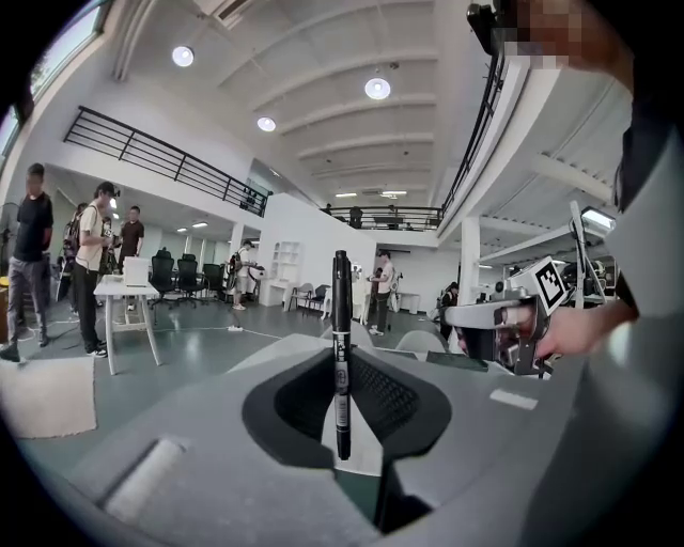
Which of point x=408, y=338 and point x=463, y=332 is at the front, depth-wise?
Point x=463, y=332.
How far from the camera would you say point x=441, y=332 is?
Point x=441, y=332 sits about 3.67 metres away.
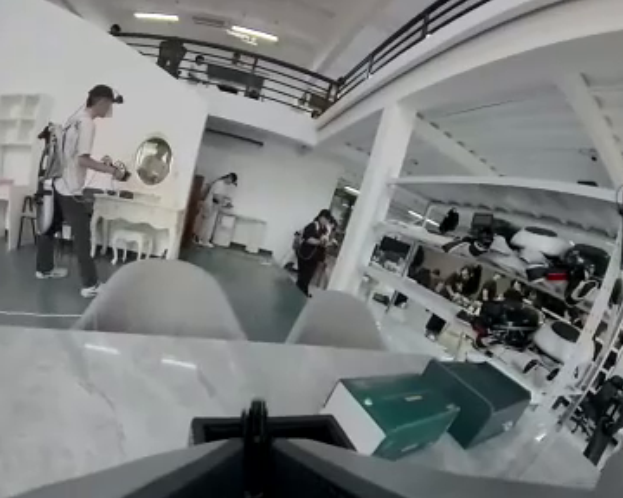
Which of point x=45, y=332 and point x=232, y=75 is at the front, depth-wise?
Point x=45, y=332.
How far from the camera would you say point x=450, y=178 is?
Point x=450, y=178 sits about 1.91 metres away.
